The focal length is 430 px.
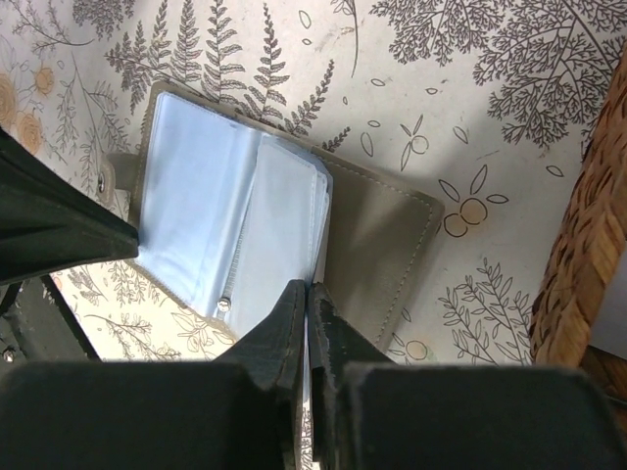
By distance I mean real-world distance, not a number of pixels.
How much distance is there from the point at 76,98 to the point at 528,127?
0.248 m

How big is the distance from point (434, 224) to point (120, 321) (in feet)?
0.654

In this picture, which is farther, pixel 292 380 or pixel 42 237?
pixel 42 237

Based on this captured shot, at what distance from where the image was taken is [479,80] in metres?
0.146

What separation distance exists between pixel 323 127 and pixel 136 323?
16.3cm

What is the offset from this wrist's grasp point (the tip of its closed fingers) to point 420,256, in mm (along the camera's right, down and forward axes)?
(43, -12, 14)

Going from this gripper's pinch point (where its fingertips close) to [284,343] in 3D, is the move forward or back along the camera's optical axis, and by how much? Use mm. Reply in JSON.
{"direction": "back", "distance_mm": 60}

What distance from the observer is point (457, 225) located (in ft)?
0.509

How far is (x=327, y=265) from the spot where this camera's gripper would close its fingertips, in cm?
3.5

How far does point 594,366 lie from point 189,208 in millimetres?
177

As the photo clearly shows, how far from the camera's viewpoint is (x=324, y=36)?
172 millimetres

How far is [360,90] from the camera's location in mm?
168

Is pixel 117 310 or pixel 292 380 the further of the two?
pixel 117 310

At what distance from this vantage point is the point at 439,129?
6.10 inches

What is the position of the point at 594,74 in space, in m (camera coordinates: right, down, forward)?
(0.087, -0.049, 0.131)

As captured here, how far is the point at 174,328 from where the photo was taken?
0.234 metres

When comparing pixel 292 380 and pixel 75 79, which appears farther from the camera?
pixel 75 79

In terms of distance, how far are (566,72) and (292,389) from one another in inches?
5.13

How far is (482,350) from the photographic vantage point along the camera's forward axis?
155 mm

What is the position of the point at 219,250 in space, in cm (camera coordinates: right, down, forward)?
(-4.4, 0.7, 19.7)

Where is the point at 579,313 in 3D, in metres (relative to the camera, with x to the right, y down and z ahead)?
(0.045, 0.013, 0.071)

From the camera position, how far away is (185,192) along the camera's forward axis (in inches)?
8.20

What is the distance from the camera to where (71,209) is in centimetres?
19.7

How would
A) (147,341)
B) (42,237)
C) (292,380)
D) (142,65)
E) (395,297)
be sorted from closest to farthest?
(292,380), (395,297), (42,237), (142,65), (147,341)

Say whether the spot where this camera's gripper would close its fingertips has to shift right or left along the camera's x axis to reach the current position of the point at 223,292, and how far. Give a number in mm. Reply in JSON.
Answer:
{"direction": "left", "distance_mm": 41}

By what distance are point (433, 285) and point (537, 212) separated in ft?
0.145

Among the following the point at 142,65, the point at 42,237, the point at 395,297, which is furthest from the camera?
the point at 142,65
